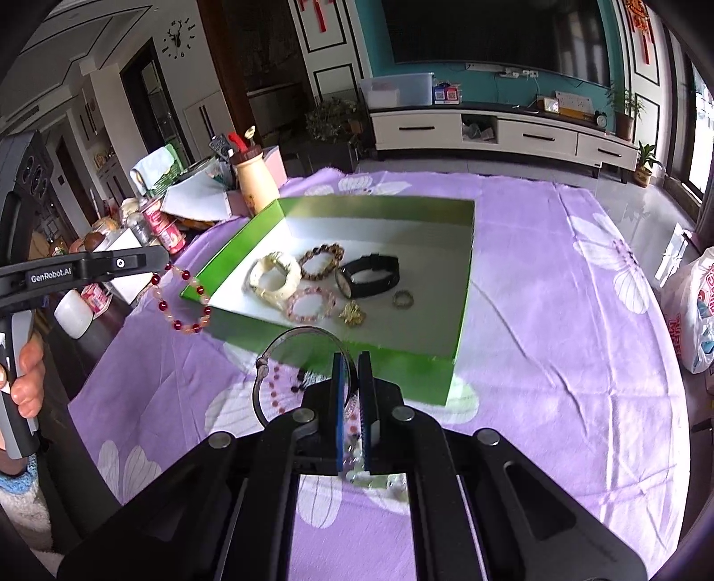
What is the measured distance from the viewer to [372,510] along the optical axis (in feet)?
0.49

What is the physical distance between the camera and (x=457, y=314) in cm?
25.6

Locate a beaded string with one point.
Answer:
(279, 389)

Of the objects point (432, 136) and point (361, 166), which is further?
point (361, 166)

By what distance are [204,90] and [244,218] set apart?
259.3cm

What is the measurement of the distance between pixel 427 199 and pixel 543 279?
6.53 inches

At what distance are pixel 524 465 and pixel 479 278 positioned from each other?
10.38 inches

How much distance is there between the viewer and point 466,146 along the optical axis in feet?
5.00

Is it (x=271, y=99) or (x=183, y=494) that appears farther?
(x=271, y=99)

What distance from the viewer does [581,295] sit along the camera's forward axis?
0.765 feet

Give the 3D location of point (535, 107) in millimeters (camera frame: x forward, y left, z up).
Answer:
(1287, -1282, 1285)

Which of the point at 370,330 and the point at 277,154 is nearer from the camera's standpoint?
the point at 370,330

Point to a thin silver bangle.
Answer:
[294, 333]

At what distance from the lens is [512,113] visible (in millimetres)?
1236

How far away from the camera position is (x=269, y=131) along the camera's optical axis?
9.129ft

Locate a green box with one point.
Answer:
(464, 286)

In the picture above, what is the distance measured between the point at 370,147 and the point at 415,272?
5.943 feet

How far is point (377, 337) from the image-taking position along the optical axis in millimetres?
258

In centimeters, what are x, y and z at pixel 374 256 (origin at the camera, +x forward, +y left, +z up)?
(31.8, -2.5, 4.0)

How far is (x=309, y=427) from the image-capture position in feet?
0.25
